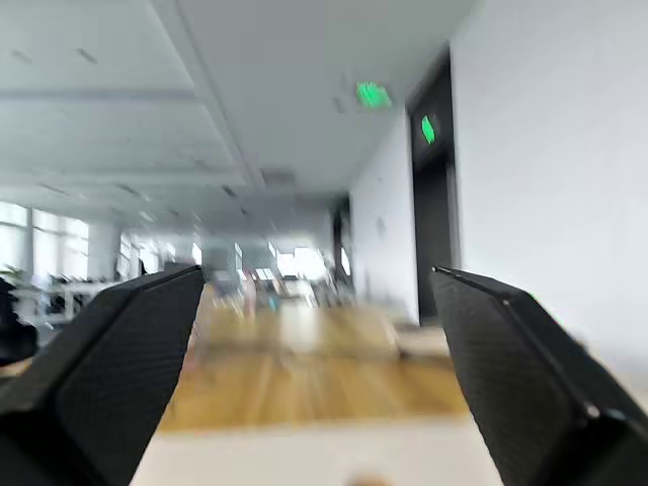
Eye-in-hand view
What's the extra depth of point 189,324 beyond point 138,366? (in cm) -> 2.3 centimetres
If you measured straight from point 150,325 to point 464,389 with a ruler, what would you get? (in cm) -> 8.1 centimetres
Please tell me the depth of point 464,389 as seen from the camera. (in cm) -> 8.3 centimetres
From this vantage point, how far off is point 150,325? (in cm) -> 7.0 centimetres
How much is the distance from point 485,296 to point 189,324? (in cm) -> 7.8 centimetres
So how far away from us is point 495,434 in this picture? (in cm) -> 6.6 centimetres
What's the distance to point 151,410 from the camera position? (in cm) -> 6.9 centimetres
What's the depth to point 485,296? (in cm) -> 6.9 centimetres
